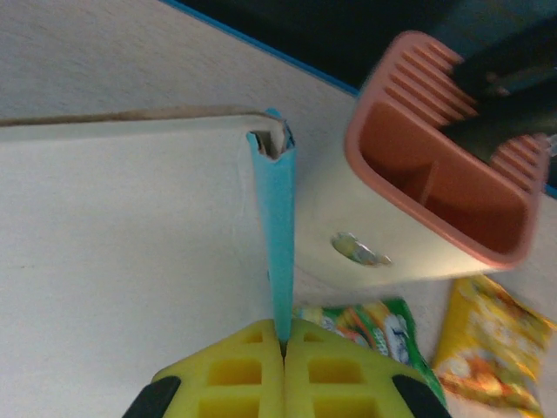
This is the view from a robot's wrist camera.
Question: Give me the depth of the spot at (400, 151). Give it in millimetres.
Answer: 222

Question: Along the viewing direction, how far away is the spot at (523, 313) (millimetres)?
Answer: 398

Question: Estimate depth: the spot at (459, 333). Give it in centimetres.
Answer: 37.8

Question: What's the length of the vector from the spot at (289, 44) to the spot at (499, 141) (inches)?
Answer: 13.3

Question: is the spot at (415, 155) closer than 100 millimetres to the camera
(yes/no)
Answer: No

